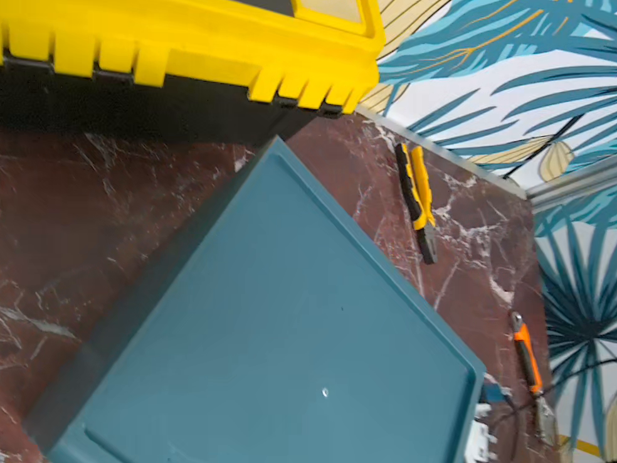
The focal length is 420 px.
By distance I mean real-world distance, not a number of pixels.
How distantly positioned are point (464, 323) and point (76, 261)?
22.62 inches

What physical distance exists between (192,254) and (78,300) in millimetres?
223

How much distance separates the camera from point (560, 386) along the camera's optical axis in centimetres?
85.4

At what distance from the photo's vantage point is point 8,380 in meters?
0.294

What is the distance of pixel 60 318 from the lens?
0.334 meters

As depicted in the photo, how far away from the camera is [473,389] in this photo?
0.948ft

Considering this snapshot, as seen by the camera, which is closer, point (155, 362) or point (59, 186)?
point (155, 362)

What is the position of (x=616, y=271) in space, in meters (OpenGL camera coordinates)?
(0.529, -0.077, -0.863)

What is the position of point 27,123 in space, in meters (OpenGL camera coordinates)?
(-0.252, 0.091, -0.349)

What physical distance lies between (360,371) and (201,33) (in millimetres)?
242

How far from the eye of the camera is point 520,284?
84.5 cm

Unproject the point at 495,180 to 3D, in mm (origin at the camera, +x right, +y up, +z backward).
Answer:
(336, 80, -893)

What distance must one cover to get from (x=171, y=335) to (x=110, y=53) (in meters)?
0.202

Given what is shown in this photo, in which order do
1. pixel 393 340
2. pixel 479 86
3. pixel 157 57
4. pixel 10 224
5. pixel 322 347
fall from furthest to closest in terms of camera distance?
1. pixel 479 86
2. pixel 10 224
3. pixel 157 57
4. pixel 393 340
5. pixel 322 347

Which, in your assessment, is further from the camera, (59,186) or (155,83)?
(59,186)

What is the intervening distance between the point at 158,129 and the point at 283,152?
0.222 metres

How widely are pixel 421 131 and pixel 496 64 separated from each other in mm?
143

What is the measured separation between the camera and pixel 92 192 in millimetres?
387

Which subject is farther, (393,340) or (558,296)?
(558,296)

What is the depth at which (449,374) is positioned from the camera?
0.285m

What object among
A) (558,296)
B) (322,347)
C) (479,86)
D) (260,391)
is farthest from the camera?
(558,296)

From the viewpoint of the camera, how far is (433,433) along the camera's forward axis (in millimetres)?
261

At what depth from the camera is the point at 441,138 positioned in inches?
31.94
